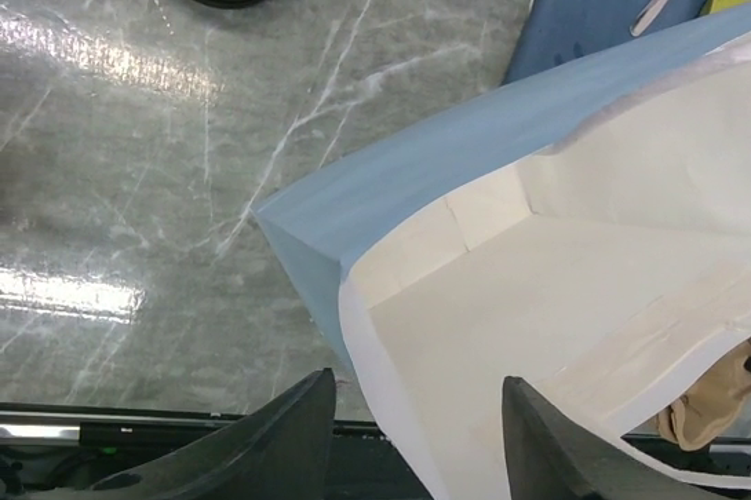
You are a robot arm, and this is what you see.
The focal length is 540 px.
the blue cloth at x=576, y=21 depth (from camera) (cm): 43.1
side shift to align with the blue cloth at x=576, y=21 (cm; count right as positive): 11.2
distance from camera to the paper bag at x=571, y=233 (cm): 39.0
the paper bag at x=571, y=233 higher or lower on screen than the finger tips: higher
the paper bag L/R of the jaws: right
